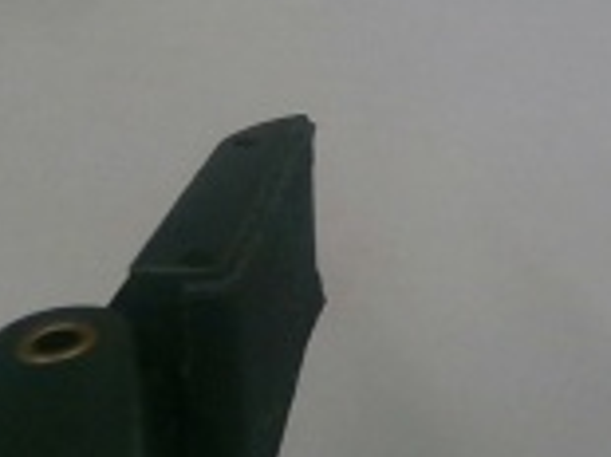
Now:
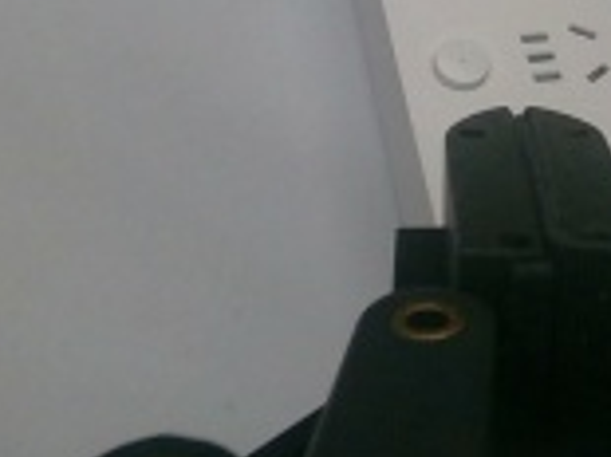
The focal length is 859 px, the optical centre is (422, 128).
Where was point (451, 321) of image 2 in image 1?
on the gripper
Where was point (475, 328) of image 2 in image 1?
on the gripper
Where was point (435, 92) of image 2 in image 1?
out of view
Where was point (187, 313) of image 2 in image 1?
out of view
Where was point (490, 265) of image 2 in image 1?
on the gripper
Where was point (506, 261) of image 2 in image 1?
on the gripper
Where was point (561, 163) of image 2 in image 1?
on the gripper
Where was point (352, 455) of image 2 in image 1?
on the gripper
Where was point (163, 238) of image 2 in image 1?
out of view
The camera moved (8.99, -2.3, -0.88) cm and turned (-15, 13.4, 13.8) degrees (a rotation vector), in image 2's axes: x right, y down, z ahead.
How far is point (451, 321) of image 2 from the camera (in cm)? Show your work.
Match in image 1: it moves with the camera, so can't triangulate
Depth: about 7.4 cm
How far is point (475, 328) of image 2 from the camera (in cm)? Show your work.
Match in image 1: it moves with the camera, so can't triangulate
Depth: about 7.2 cm
